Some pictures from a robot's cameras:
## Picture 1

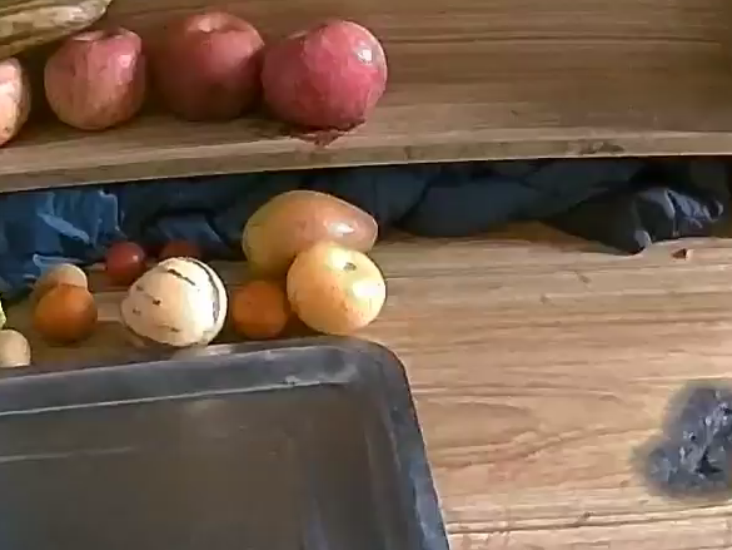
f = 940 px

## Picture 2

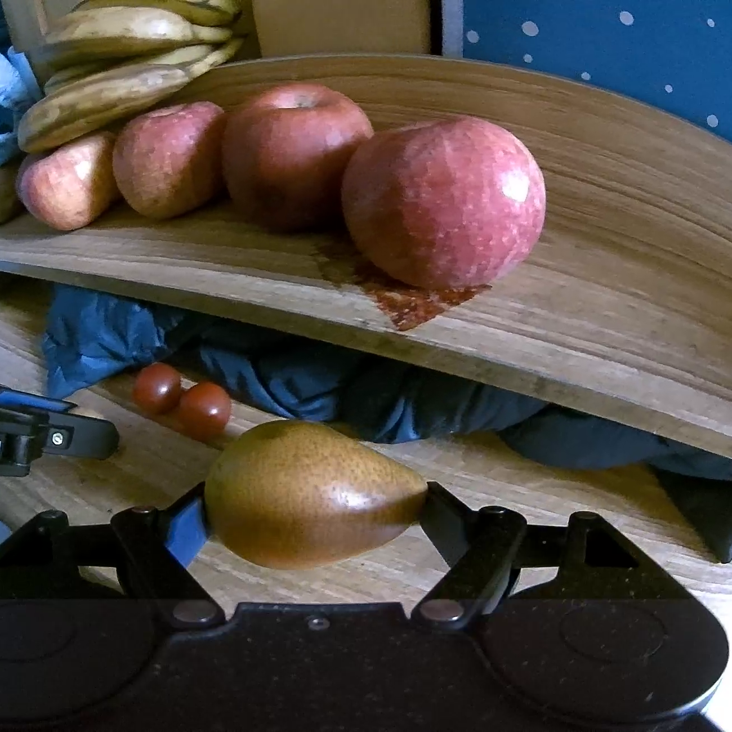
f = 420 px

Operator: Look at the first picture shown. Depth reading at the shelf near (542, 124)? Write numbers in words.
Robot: Forty-nine centimetres.
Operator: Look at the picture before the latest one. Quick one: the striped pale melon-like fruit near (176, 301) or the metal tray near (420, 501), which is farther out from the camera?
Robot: The striped pale melon-like fruit.
